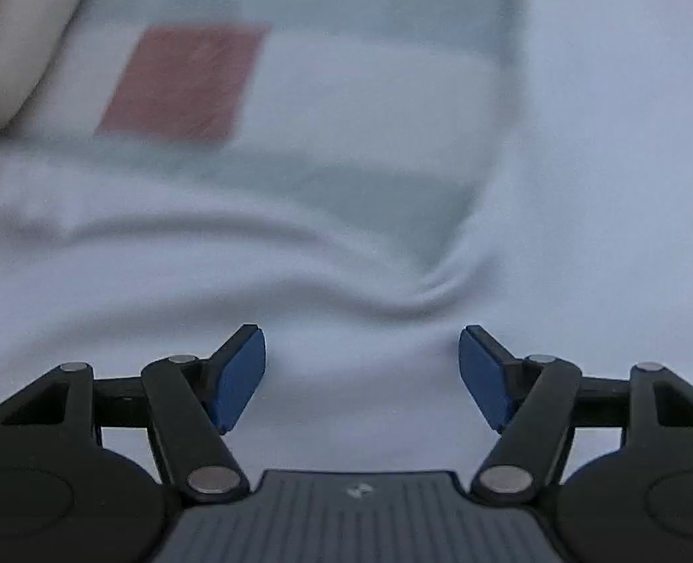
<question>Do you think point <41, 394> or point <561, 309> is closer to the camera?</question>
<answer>point <41, 394></answer>
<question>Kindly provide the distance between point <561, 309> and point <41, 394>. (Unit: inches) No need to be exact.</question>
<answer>6 inches</answer>
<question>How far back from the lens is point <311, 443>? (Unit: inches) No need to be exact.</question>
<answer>6 inches</answer>
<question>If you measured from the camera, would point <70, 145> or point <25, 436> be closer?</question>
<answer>point <25, 436></answer>
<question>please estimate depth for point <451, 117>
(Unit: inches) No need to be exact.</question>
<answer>7 inches</answer>
